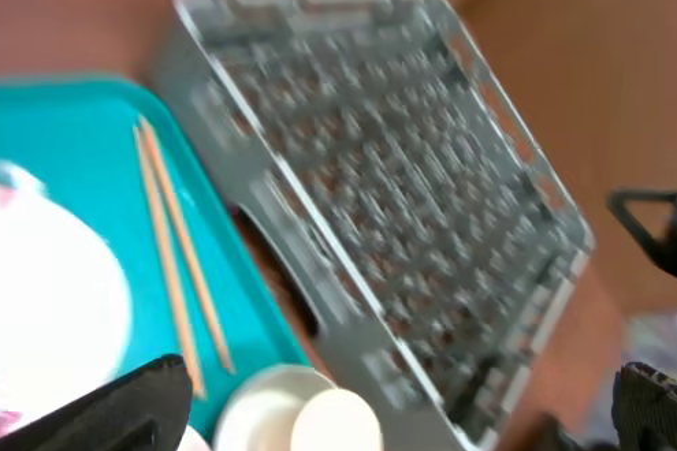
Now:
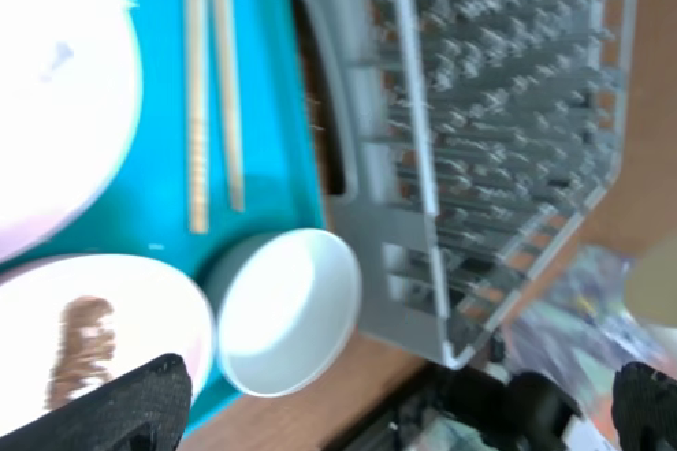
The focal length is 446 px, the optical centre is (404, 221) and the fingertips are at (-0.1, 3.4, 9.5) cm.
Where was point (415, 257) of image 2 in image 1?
[392, 360]
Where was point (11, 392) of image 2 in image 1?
out of view
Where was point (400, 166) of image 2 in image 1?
[346, 287]
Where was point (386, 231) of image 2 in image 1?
[361, 348]
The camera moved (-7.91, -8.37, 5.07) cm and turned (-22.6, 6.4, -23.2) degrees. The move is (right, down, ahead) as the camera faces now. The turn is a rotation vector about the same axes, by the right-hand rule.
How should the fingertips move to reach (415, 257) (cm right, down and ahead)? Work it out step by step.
In image 1: (392, 360)
Lens distortion: small
Without the rotation = (392, 360) rotated by (22.6, -6.4, 23.2) degrees = (326, 159)
Disparity in y = 159 - 257 = -98 px
Pixels from centre = 159 - 221 = -62 px
Depth = (focal length * move down - pixels from centre * move ahead) / disparity = (446 * (-8.37) - (-62) * 5.07) / (-98) = (-3733.02 - (-314.34)) / (-98) = -3418.68 / (-98) = 34.9 cm
Right of the camera = (x - centre x) * depth / focal length = (415 - 404) * 34.9 / 446 = 0.9 cm
Down from the camera = (y - centre y) * depth / focal length = (257 - 221) * 34.9 / 446 = 2.8 cm
Offset = (right, down, depth) - fingertips = (0.9, 2.8, 34.9) - (-0.1, 3.4, 9.5) = (1.0, -0.6, 25.4) cm
Between the fingers? no
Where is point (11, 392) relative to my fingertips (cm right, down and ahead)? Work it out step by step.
In image 1: out of view, so can't triangulate
Depth by eye ~ 21.3 cm
Right of the camera ~ -19.0 cm
Down from the camera ~ 8.3 cm
Offset = (right, down, depth) - fingertips = (-19.0, 8.3, 21.3) - (-0.1, 3.4, 9.5) = (-18.9, 4.9, 11.8) cm
Between the fingers? no
